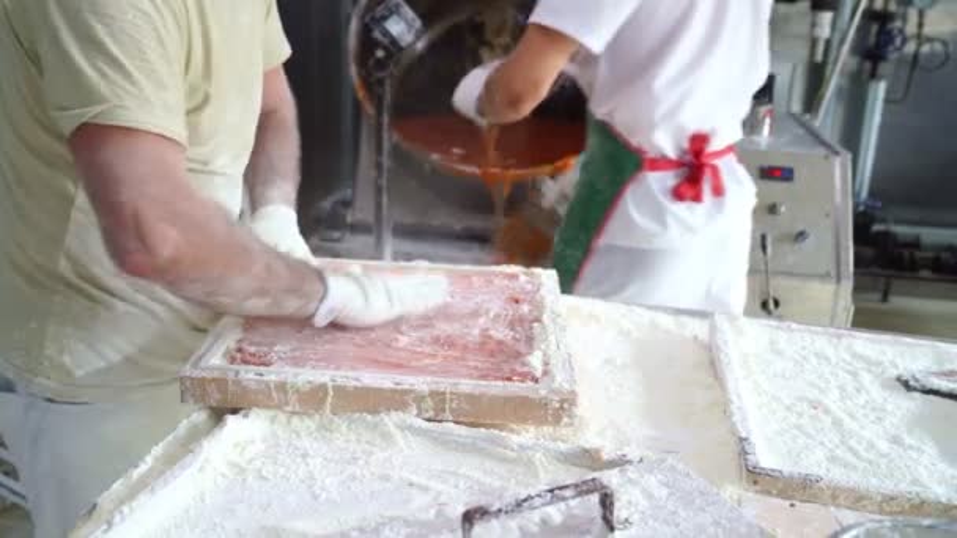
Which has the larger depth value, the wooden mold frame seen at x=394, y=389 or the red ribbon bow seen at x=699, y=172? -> red ribbon bow
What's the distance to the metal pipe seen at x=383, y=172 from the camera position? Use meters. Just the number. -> 3.581
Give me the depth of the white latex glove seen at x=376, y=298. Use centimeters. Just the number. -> 206.3
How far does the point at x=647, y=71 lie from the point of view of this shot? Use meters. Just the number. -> 2.610
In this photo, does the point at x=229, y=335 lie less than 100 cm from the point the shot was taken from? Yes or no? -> no
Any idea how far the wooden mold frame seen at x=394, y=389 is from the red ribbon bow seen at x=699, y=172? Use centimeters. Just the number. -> 107.0
